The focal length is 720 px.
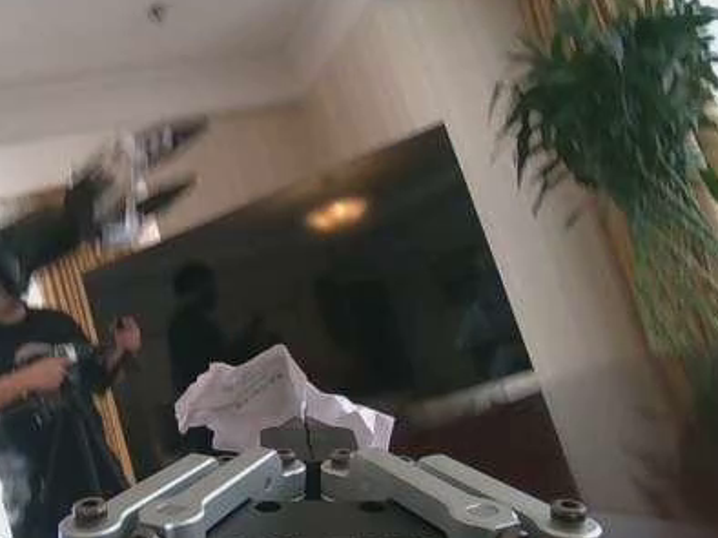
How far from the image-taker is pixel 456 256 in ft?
6.355

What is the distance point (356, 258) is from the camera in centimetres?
195.9

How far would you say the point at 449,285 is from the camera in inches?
76.44

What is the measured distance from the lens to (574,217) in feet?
9.000

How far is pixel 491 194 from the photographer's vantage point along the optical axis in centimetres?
261.8

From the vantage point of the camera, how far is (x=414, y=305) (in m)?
1.947

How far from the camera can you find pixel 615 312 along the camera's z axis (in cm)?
273.0

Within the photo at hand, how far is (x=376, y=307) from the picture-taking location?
6.388 feet
